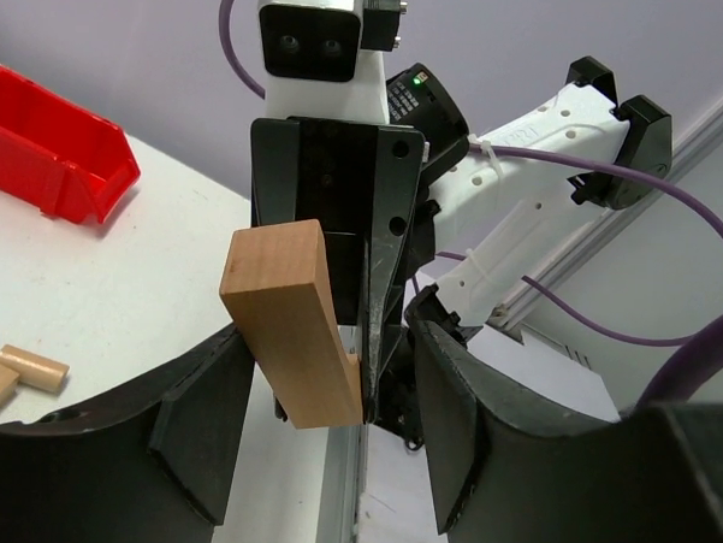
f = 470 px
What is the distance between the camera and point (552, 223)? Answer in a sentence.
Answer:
It's about 18.7 inches away.
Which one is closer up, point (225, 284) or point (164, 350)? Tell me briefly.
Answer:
point (225, 284)
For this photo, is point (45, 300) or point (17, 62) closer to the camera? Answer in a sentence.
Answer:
That's point (45, 300).
